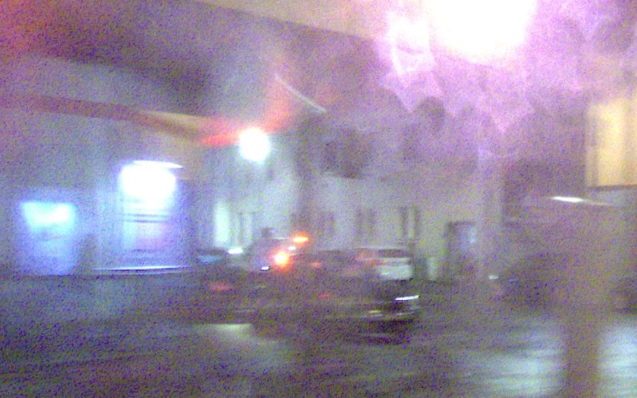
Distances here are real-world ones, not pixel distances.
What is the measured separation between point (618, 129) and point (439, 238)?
1157 centimetres

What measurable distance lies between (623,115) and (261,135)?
31235 mm

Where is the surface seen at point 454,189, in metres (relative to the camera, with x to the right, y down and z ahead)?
(5.74, -0.40, 32.78)

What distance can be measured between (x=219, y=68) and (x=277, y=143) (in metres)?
39.9

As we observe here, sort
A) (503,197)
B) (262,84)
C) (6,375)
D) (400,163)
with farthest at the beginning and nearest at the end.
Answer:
(400,163) > (503,197) > (262,84) > (6,375)

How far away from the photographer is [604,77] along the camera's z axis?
5007 millimetres

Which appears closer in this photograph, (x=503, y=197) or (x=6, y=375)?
(x=6, y=375)

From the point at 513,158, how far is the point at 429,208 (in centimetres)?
528

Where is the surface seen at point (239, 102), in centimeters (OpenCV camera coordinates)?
(-109, -133, 1198)

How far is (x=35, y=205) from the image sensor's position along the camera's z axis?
823 cm

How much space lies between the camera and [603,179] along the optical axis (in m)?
23.9

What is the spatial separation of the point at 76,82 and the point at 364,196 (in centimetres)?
3138

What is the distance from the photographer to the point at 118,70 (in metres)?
8.71

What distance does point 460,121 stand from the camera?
33.3m

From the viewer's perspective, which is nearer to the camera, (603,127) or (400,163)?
(603,127)

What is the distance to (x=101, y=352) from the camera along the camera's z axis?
3.60m

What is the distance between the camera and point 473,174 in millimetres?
31594

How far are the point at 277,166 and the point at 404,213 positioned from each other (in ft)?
47.2

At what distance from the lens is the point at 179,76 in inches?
371

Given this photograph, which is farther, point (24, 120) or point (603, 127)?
point (603, 127)

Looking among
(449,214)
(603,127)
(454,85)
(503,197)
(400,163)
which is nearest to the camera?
(454,85)

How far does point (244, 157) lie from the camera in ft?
179

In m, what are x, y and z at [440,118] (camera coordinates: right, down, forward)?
(5.32, -3.39, 34.04)
